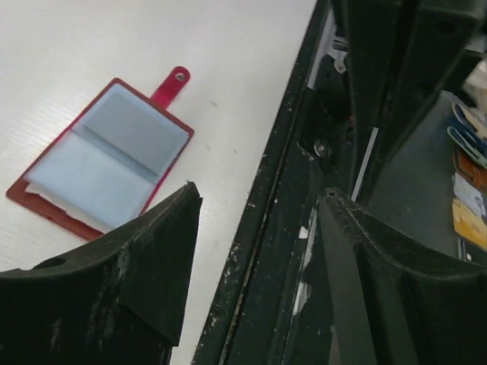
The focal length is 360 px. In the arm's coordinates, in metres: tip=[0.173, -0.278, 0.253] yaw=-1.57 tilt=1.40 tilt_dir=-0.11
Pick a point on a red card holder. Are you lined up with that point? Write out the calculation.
Red card holder: pixel (178, 78)
Spot straight below the gripper: (129, 274)
Gap right in the picture ≈ 0.009 m
Gap up in the picture ≈ 0.212 m
Picture right, in the arm's axes = (cos(yaw), sin(yaw)) = (cos(-1.57), sin(-1.57)) = (0.001, -1.000)
Picture up, in the arm's axes = (-sin(yaw), cos(yaw)) = (1.000, 0.001)
Move = gap right × picture right + gap up × picture up = 0.009 × (0.001, -1.000) + 0.212 × (1.000, 0.001) = (0.212, -0.009) m
Goal = tip + move = (0.173, -0.278) + (0.212, -0.009) = (0.385, -0.287) m
Distance to move = √(0.212² + (-0.009)²) = 0.212 m
Lined up (within 0.02 m)? 0.212 ≥ 0.02, so no
